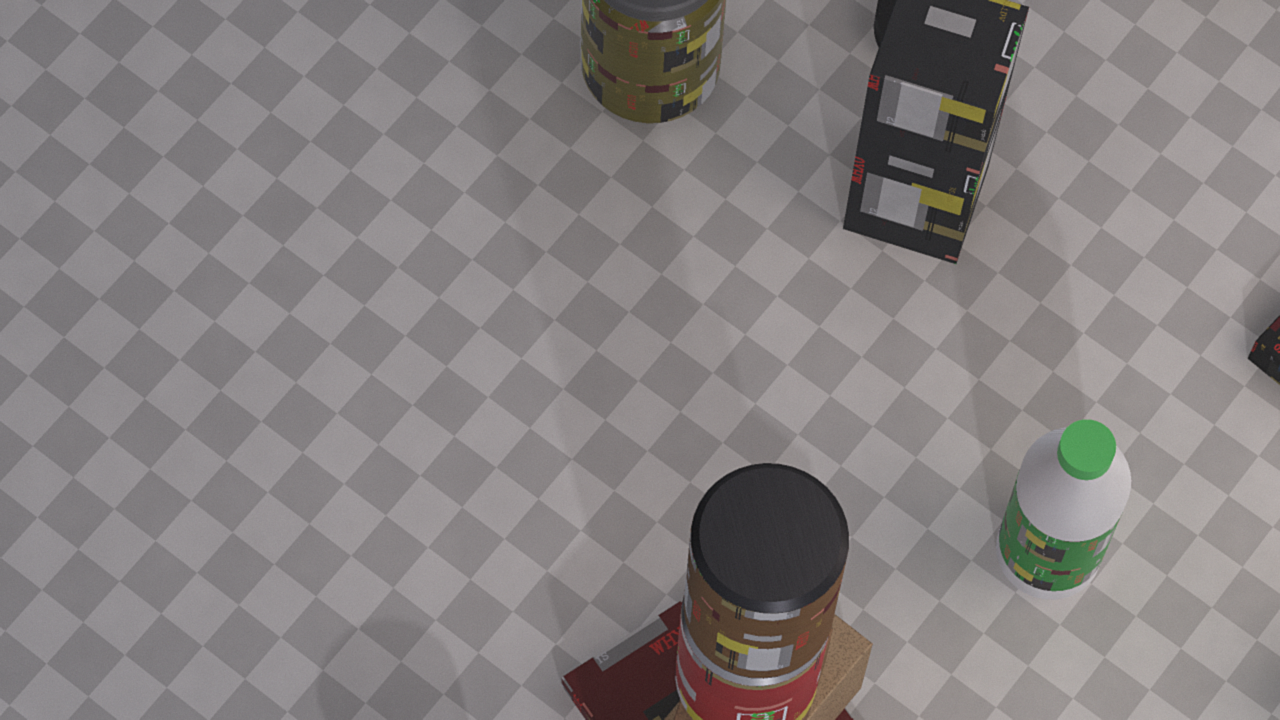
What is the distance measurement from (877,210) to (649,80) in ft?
0.505

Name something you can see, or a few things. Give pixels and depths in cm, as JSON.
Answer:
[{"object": "can", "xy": [764, 569], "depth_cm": 164.5}, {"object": "box", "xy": [932, 121], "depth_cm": 196.2}]

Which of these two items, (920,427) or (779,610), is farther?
(920,427)

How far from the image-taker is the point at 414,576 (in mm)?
2037

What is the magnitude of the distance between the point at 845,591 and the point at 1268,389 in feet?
0.924

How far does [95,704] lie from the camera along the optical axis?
2.004m

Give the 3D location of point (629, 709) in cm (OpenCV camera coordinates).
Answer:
(-0.6, 19.6, 199.3)

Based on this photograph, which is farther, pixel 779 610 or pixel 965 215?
pixel 965 215

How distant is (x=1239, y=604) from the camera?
2.040m

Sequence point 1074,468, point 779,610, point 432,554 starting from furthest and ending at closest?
point 432,554
point 1074,468
point 779,610

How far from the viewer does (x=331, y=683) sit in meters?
2.012

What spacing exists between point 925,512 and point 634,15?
0.332 m

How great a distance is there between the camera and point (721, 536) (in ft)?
5.416

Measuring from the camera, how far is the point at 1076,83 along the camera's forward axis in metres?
2.165

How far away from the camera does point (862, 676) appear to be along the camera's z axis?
1.973 metres

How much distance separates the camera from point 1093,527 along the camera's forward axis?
1.931m

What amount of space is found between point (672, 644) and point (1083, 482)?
0.850ft

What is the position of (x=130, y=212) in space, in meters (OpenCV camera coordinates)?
(-0.303, -0.088, 2.120)
